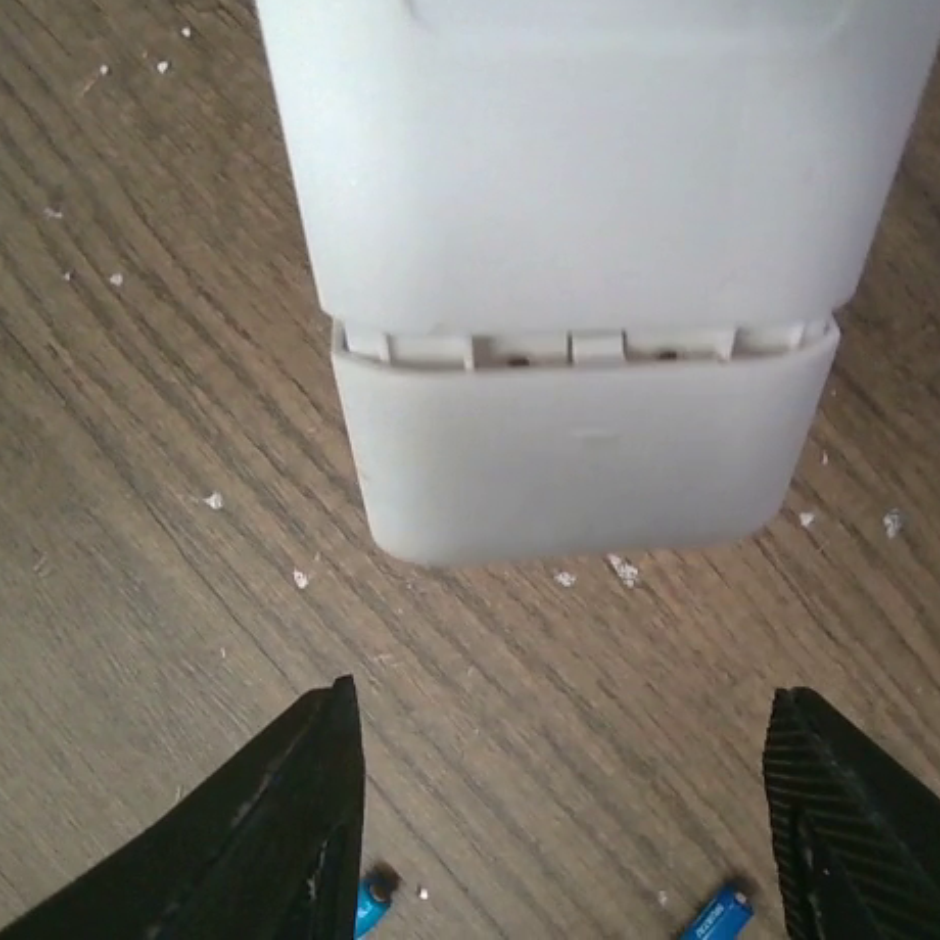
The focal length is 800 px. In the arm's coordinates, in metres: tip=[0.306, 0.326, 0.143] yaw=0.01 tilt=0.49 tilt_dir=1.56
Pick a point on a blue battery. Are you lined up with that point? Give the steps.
Blue battery: pixel (730, 910)
Spot straight below the gripper: (590, 595)
Offset right in the image ≈ 0.039 m
Offset up in the image ≈ -0.085 m
Image right, in the arm's axes = (cos(yaw), sin(yaw)) = (cos(0.01), sin(0.01)) = (1.000, 0.010)
Image up, in the arm's axes = (-sin(yaw), cos(yaw)) = (-0.010, 1.000)
Move = offset right × image right + offset up × image up = 0.039 × (1.000, 0.010) + (-0.085) × (-0.010, 1.000) = (0.040, -0.085) m
Goal = tip + move = (0.306, 0.326) + (0.040, -0.085) = (0.346, 0.241) m
Length of the move = √(0.040² + (-0.085)²) = 0.094 m
Lined up (within 0.02 m)? 0.094 ≥ 0.02, so no
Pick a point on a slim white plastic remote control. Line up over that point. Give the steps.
Slim white plastic remote control: pixel (593, 182)
Spot straight below the gripper: (590, 595)
Offset right in the image ≈ 0.000 m
Offset up in the image ≈ 0.055 m
Image right, in the arm's axes = (cos(yaw), sin(yaw)) = (cos(0.01), sin(0.01)) = (1.000, 0.010)
Image up, in the arm's axes = (-sin(yaw), cos(yaw)) = (-0.010, 1.000)
Move = offset right × image right + offset up × image up = 0.000 × (1.000, 0.010) + 0.055 × (-0.010, 1.000) = (-0.001, 0.055) m
Goal = tip + move = (0.306, 0.326) + (-0.001, 0.055) = (0.305, 0.381) m
Length of the move = √((-0.001)² + 0.055²) = 0.055 m
Lined up before the move (within 0.02 m)? 0.055 ≥ 0.02, so no
